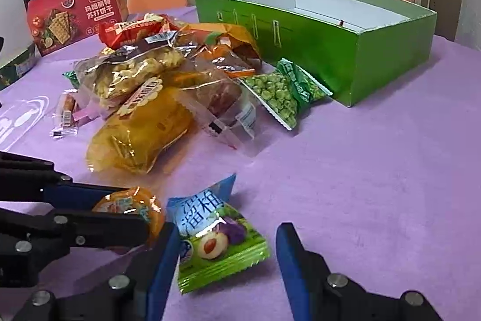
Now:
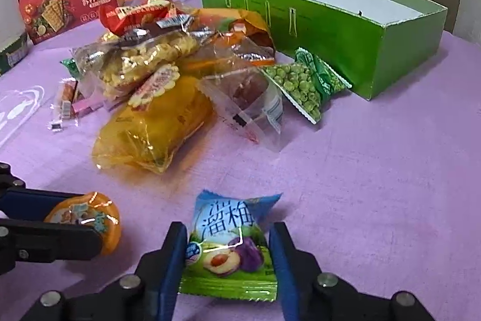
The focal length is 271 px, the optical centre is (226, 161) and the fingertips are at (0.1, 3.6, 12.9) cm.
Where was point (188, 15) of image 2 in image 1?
[175, 31]
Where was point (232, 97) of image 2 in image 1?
[208, 106]
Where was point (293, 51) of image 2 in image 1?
[277, 61]
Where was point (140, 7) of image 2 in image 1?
[136, 23]
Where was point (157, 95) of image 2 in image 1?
[140, 105]
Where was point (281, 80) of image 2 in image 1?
[259, 90]
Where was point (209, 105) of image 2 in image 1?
[189, 113]
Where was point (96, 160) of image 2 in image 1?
[90, 163]
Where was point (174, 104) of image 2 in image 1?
[157, 113]
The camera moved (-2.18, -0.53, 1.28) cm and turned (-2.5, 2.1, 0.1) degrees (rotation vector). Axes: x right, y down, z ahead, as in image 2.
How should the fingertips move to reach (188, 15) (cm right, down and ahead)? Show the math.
Same point in image 1: (175, 31)
Lens distortion: too large to triangulate
Estimated depth ≈ 18.9 cm
Right of the camera ≈ -2.9 cm
Down from the camera ≈ -11.5 cm
Offset = (right, down, depth) - fingertips = (-2.9, -11.5, 18.9) - (0.1, 3.6, 12.9) = (-3.0, -15.1, 6.0) cm
Would closing now pinch that exact spot? no
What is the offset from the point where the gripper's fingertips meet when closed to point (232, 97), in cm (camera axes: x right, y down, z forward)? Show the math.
Same point in image 1: (208, 106)
Lens distortion: small
Without the rotation = (208, 106) rotated by (2.5, -2.1, -0.1) degrees = (198, 93)
Disparity in x = 198 - 232 = -34 px
Pixels from centre = 198 - 226 = -28 px
Depth = (focal length * move right - pixels from centre * move ahead) / disparity = (271 * (-2.18) - (-28) * 1.28) / (-34) = (-590.78 - (-35.84)) / (-34) = -554.94 / (-34) = 16.3 cm
Right of the camera ≈ 0.4 cm
Down from the camera ≈ -4.0 cm
Offset = (right, down, depth) - fingertips = (0.4, -4.0, 16.3) - (0.1, 3.6, 12.9) = (0.3, -7.6, 3.4) cm
Would closing now pinch that exact spot? no
